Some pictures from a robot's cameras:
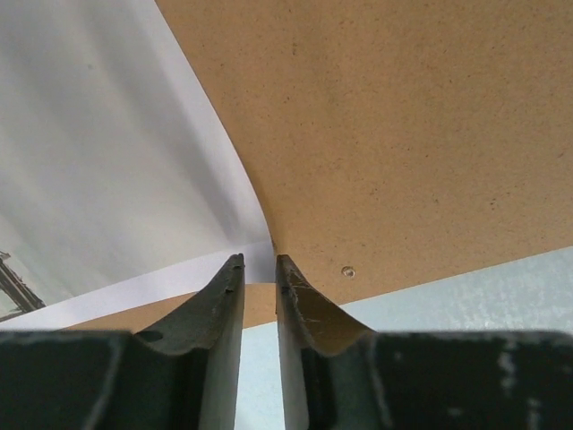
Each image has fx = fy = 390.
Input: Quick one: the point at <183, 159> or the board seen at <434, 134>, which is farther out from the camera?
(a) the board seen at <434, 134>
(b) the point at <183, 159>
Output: (b) the point at <183, 159>
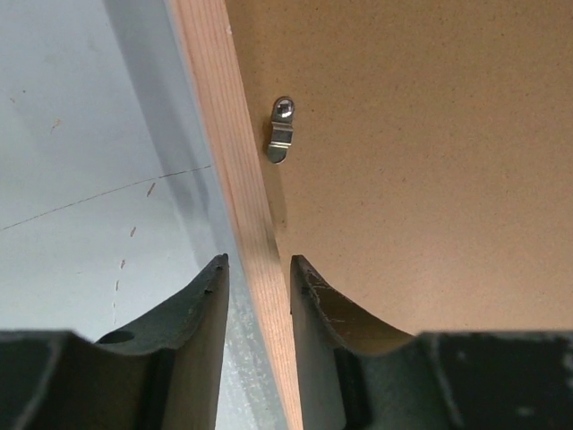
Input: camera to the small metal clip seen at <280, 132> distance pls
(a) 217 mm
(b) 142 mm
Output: (b) 142 mm
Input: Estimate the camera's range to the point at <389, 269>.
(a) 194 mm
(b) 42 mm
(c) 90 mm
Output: (a) 194 mm
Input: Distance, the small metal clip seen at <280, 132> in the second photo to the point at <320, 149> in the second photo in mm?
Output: 20 mm.
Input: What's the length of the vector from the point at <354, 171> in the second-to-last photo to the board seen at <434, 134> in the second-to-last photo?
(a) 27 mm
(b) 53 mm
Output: (a) 27 mm
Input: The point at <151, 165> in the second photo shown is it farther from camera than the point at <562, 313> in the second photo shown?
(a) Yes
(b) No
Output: (b) No
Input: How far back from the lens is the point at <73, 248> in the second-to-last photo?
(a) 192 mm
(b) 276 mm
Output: (a) 192 mm
